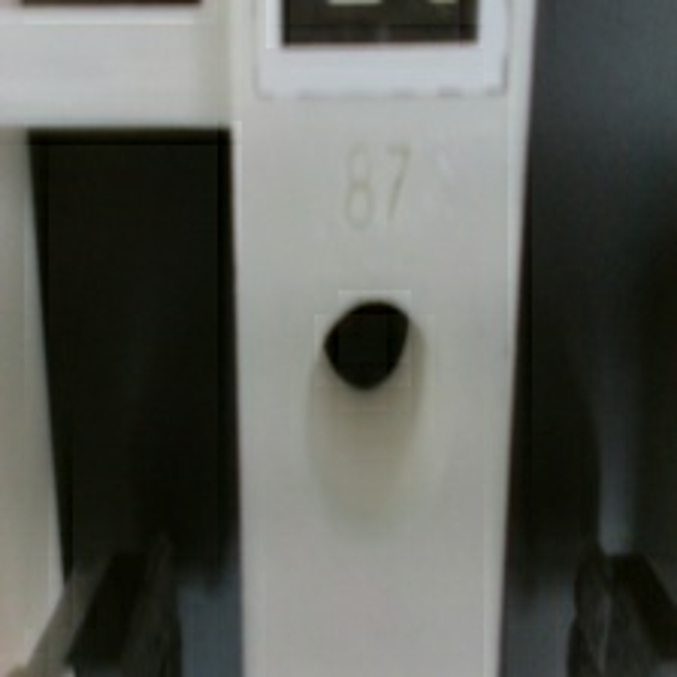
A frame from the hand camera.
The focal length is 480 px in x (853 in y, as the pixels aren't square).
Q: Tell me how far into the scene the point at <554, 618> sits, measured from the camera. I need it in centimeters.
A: 9.1 centimeters
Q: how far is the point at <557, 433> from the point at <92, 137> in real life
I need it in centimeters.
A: 8.5 centimeters
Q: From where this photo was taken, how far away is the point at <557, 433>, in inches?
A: 3.4 inches
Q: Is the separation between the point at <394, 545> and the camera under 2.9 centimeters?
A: no
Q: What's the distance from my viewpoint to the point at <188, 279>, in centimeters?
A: 8.3 centimeters
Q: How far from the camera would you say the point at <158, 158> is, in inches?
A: 3.2 inches
